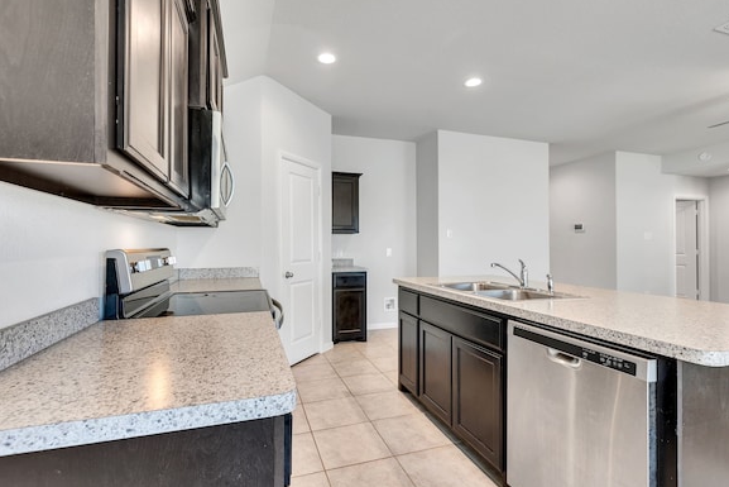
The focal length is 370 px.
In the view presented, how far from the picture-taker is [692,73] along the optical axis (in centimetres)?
325

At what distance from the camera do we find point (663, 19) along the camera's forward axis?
2.45 metres

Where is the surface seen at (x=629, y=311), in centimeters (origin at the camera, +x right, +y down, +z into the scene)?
(108, 28, 153)

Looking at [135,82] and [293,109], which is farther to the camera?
[293,109]

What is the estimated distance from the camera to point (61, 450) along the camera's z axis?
24.8 inches

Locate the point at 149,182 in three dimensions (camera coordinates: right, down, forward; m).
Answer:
(-0.50, -0.14, 0.86)

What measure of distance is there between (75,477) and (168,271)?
1.61 m

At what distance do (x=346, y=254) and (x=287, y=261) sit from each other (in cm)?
162

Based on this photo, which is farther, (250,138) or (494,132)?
(494,132)

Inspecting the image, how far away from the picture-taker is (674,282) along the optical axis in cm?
627

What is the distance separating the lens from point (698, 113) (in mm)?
4210

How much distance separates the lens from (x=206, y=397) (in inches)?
26.2

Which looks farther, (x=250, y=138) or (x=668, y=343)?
(x=250, y=138)

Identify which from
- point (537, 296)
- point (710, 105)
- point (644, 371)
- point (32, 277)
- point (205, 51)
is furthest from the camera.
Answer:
point (710, 105)

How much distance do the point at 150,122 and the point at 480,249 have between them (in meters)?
4.76

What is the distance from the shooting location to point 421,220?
17.2ft

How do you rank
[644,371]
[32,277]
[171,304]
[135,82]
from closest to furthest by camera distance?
[135,82]
[32,277]
[644,371]
[171,304]

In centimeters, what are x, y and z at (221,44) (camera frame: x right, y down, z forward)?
(-69, -96, 180)

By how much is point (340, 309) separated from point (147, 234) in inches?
100

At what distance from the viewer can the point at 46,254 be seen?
103cm

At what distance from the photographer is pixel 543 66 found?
10.2 ft

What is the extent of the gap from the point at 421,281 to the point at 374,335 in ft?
7.27

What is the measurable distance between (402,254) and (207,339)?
4.41m
